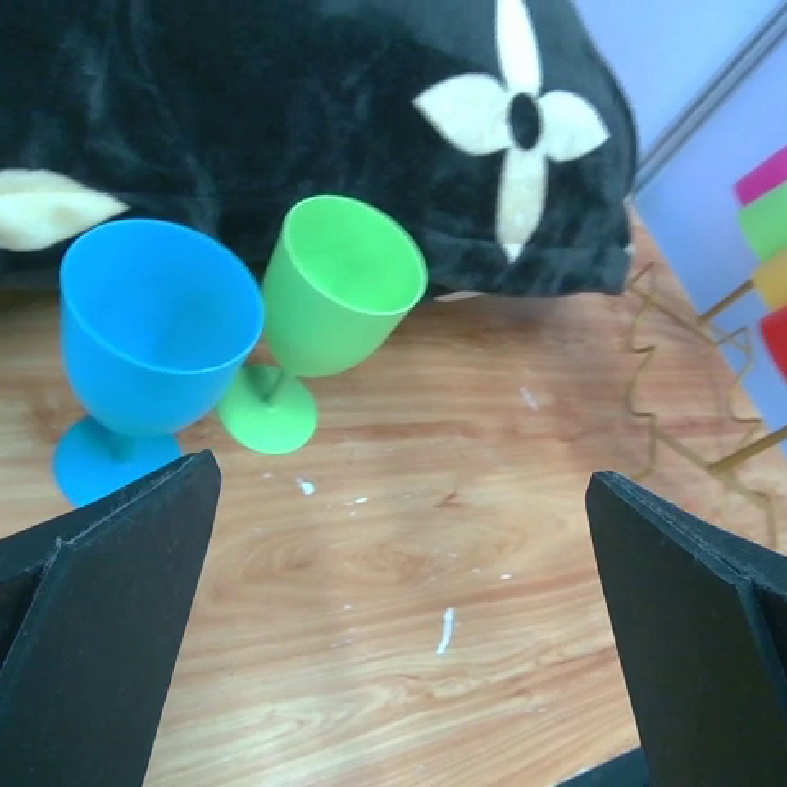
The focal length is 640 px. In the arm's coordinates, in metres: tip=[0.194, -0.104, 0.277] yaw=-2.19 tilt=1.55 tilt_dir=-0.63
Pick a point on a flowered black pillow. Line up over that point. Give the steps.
Flowered black pillow: at (30, 122)
Going straight down, the gripper lands at: (175, 713)
Error right in the picture ≈ -0.152 m
Error up in the picture ≈ 0.210 m
Picture right, in the arm's axes = (cos(yaw), sin(yaw)) = (cos(-2.19), sin(-2.19)) = (-0.580, -0.814)
Picture up, in the arm's axes = (-sin(yaw), cos(yaw)) = (0.814, -0.580)
Move = error right × picture right + error up × picture up = -0.152 × (-0.580, -0.814) + 0.210 × (0.814, -0.580) = (0.259, 0.002) m
Goal = tip + move = (0.194, -0.104) + (0.259, 0.002) = (0.453, -0.102) m
Length of the move = √(0.259² + 0.002²) = 0.259 m
Lined up already (within 0.02 m)? 0.259 ≥ 0.02, so no
